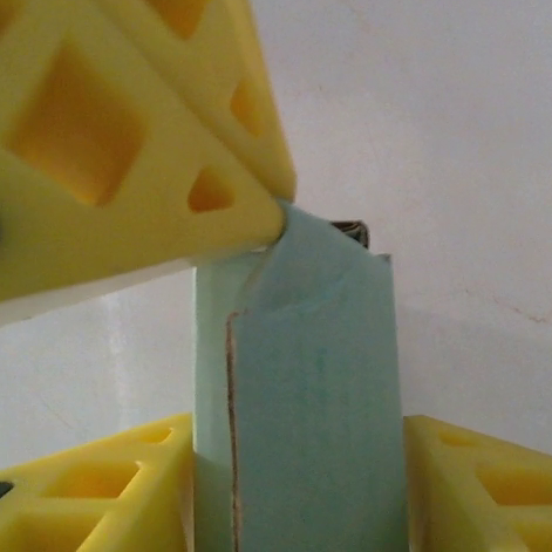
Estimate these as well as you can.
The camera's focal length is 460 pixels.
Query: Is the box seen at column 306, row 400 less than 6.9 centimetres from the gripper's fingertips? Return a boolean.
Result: true
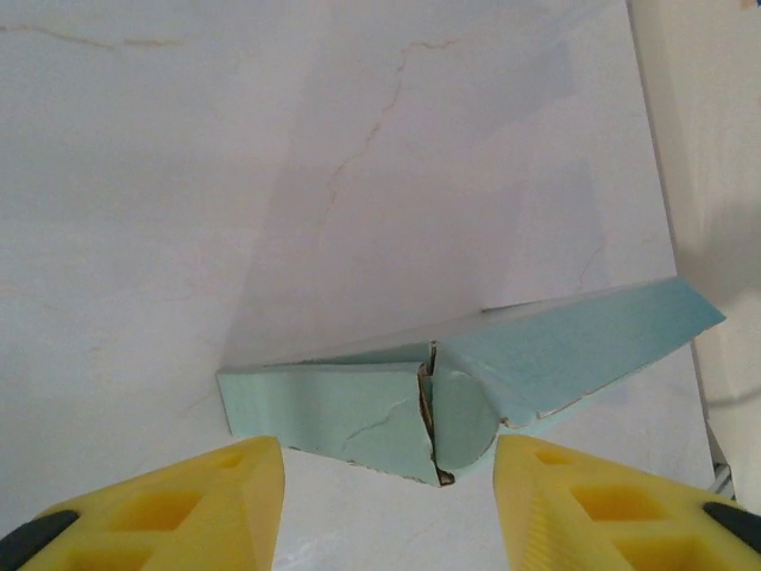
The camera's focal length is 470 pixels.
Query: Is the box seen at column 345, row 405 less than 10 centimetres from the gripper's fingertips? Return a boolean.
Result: true
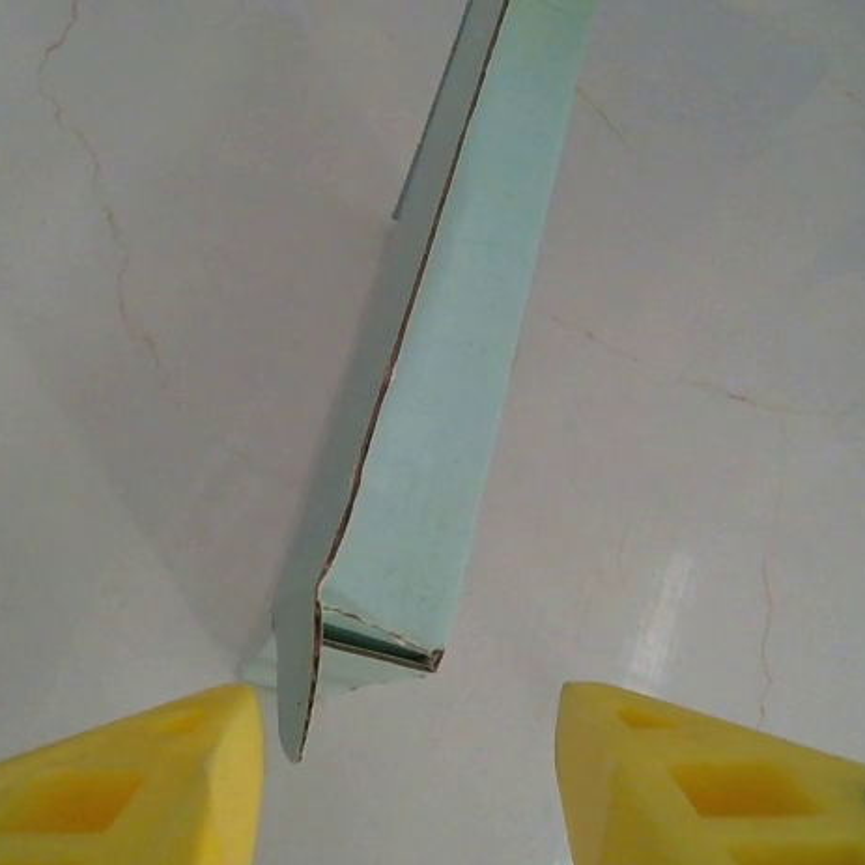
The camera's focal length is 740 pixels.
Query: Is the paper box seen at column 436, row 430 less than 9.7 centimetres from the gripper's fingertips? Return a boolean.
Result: true
